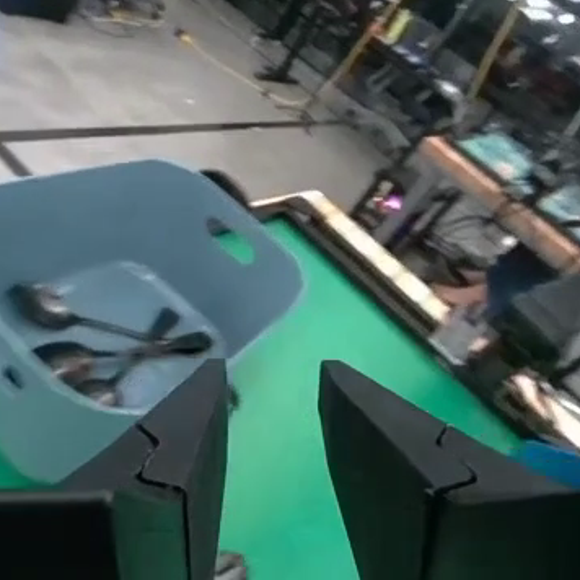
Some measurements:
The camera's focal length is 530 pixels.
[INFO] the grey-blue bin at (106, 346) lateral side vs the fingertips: left
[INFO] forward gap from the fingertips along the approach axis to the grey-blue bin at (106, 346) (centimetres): 30.5
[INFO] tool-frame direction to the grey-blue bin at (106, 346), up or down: down
